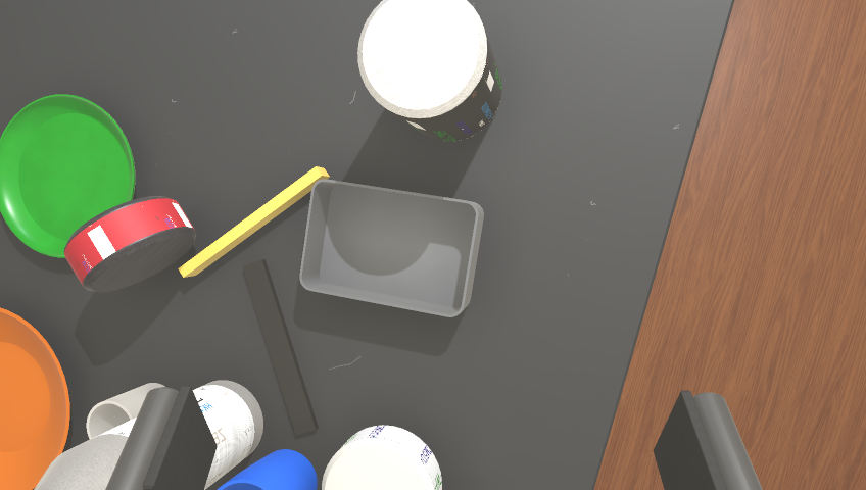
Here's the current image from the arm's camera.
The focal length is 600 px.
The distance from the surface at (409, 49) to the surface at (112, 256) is 9.6 inches.
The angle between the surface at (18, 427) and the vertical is 90°.
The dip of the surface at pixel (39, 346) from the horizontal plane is 28°.
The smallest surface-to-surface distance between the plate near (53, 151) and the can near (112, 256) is 0.4 inches.
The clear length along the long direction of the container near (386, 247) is 4.6 inches.
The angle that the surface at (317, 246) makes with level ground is 90°.
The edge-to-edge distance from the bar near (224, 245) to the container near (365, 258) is 0.3 inches.
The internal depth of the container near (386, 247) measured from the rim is 1.3 inches.
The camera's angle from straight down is 11°.
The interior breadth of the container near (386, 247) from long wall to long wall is 3.0 inches.
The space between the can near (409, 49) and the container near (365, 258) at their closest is 1.6 inches.
